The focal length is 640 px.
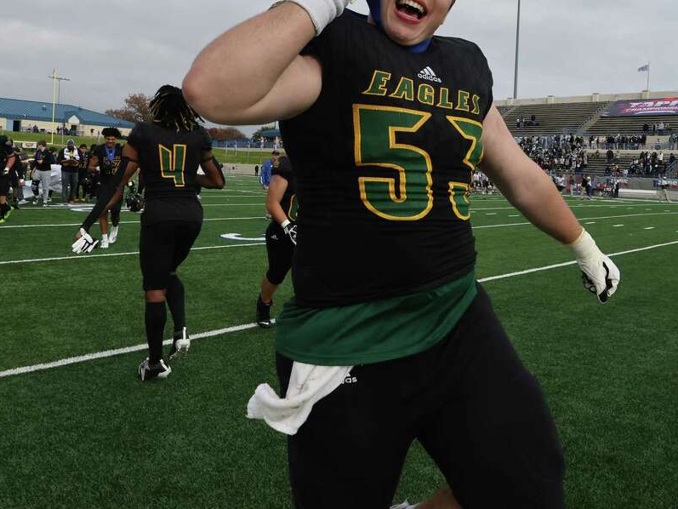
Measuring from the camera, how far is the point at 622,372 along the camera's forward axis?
4693mm

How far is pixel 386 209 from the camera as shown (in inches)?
64.8

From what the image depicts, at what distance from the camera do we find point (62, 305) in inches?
258

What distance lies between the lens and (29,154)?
4339cm

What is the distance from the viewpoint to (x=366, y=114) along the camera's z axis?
1.59m

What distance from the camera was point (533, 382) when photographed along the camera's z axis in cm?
181

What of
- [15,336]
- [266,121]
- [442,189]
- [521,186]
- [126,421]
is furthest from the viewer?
[15,336]

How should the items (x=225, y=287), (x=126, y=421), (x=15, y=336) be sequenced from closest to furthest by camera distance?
(x=126, y=421) → (x=15, y=336) → (x=225, y=287)

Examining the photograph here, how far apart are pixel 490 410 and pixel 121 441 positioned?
8.25 feet

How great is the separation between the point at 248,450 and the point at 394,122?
2.36 meters

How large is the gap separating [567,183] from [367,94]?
4623 cm

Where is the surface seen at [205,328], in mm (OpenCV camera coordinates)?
(-1172, 652, 5878)

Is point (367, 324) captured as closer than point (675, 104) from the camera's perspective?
Yes

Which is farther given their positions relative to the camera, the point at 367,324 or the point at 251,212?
the point at 251,212

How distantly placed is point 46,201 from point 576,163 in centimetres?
4300

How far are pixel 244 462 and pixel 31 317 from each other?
3638mm

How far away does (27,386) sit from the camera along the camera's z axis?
4.34 m

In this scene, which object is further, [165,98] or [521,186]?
[165,98]

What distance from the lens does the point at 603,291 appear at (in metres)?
2.24

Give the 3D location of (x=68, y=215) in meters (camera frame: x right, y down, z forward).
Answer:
(-6.22, -0.93, 15.48)

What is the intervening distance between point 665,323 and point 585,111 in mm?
63800

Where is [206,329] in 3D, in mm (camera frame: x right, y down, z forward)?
(-1158, 656, 5845)

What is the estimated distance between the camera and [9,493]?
3.05 meters
